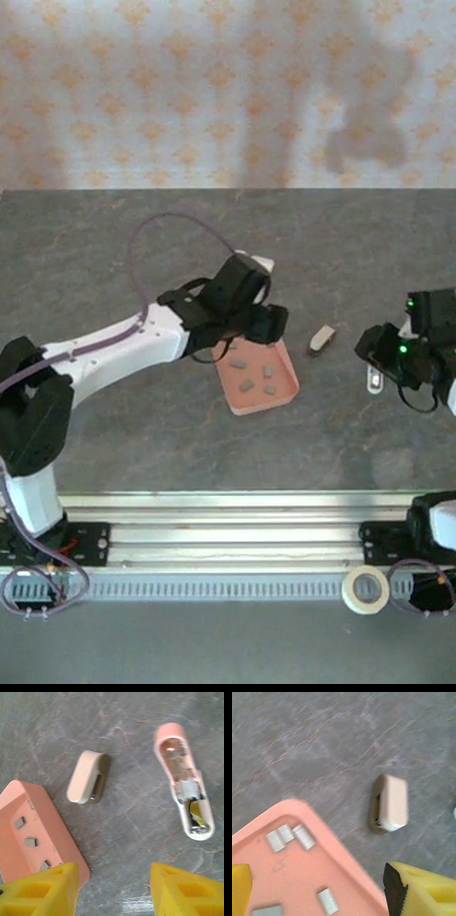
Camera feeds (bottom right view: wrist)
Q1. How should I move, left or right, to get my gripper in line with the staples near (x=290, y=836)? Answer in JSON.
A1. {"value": "left"}

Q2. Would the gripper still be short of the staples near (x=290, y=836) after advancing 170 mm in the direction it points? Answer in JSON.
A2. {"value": false}

